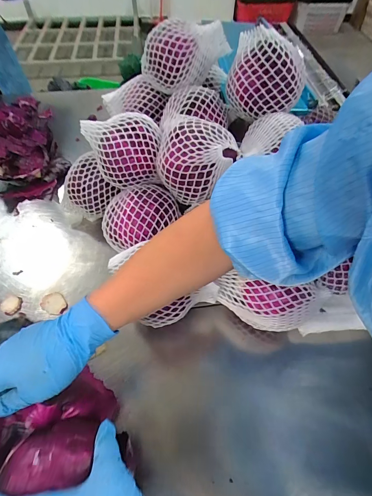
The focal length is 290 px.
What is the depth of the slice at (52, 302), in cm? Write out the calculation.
Opposite edges: (40, 304), (68, 304)
True size ≈ 4.8 cm
Apparent size = 68 − 40 = 28 px
Distance = focal length × true size / apparent size = 290 × 4.8 / 28 = 49.7 cm
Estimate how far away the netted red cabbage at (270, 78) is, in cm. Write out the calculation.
Opposite edges: (259, 24), (259, 117)
True size ≈ 15.5 cm
Apparent size = 117 − 24 = 93 px
Distance = focal length × true size / apparent size = 290 × 15.5 / 93 = 48.3 cm
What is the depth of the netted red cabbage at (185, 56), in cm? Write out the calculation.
Opposite edges: (143, 50), (231, 50)
True size ≈ 15.9 cm
Apparent size = 231 − 143 = 88 px
Distance = focal length × true size / apparent size = 290 × 15.9 / 88 = 52.4 cm
